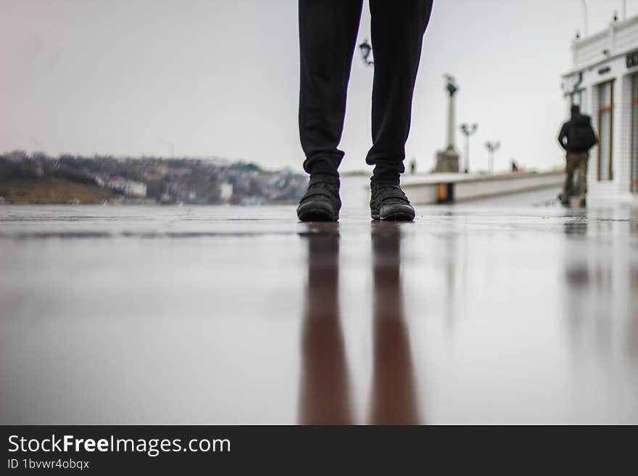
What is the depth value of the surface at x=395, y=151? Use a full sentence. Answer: Looking through the camera, the surface at x=395, y=151 is about 258.7cm away.
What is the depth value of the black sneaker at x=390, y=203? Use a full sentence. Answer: Looking through the camera, the black sneaker at x=390, y=203 is about 240.8cm away.
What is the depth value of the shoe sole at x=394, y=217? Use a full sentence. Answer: Looking through the camera, the shoe sole at x=394, y=217 is about 238.3cm away.
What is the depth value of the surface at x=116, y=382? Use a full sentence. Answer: Looking through the camera, the surface at x=116, y=382 is about 80.1cm away.
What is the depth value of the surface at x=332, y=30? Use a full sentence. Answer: Looking through the camera, the surface at x=332, y=30 is about 235.5cm away.
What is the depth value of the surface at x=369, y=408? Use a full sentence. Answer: Looking through the camera, the surface at x=369, y=408 is about 77.7cm away.
